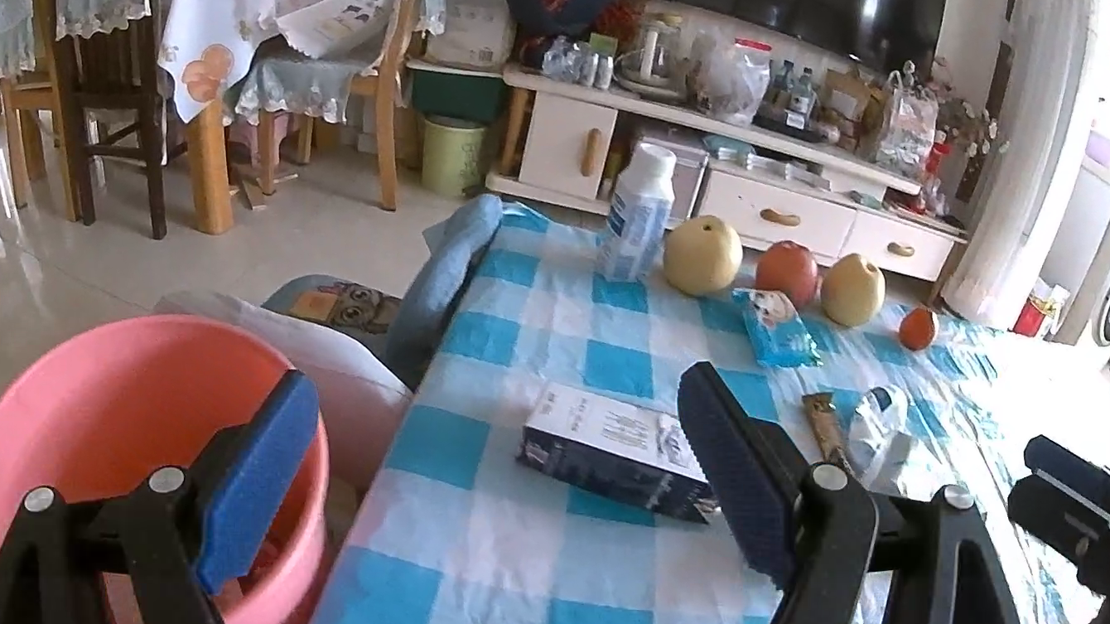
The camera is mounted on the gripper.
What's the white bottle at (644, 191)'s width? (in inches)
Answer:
I'd say 2.2in.
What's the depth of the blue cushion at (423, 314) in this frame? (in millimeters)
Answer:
The blue cushion at (423, 314) sits about 428mm away.
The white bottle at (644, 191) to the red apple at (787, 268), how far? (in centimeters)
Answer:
The distance is about 18.7cm.
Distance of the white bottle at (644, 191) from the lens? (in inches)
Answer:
Roughly 17.7in from the viewpoint.
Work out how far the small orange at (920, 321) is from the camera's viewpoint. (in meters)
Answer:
Maybe 0.436m.
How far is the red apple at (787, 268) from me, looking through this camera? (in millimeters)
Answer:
I'd say 472mm.
